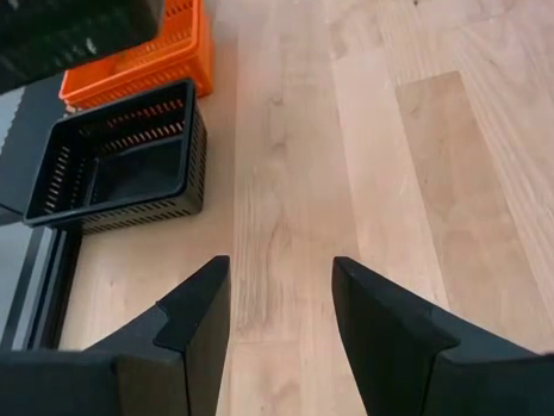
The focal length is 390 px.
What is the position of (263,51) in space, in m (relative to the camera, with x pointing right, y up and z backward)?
(-0.014, 0.162, -0.401)

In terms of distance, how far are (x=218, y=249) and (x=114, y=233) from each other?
11.3 cm

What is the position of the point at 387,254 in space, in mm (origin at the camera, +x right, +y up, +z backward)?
(74, -31, -266)

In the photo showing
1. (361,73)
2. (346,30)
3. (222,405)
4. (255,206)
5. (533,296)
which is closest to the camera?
(533,296)

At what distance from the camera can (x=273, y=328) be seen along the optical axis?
0.869ft

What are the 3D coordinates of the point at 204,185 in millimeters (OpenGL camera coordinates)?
(-65, 20, -338)

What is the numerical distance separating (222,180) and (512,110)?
0.742ft

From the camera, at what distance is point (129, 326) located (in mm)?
67

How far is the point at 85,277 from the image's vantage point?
33.5 centimetres

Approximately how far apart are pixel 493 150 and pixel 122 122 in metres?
0.307

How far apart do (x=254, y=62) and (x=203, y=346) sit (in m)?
0.370

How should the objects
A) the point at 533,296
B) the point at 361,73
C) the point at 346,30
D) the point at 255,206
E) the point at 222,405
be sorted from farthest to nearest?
the point at 346,30 > the point at 361,73 > the point at 255,206 > the point at 222,405 > the point at 533,296

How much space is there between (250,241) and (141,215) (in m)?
0.095

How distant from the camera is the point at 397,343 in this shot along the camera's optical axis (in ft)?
0.230

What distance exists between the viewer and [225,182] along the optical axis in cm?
33.6

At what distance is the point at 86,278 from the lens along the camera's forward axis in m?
0.334

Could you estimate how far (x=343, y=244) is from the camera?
0.911ft

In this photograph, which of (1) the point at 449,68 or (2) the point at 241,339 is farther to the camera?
(1) the point at 449,68

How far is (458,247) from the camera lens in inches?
10.02

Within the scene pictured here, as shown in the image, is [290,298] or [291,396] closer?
[291,396]

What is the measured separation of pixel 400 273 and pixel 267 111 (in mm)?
190

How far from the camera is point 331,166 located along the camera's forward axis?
311 millimetres

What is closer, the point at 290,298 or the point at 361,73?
the point at 290,298
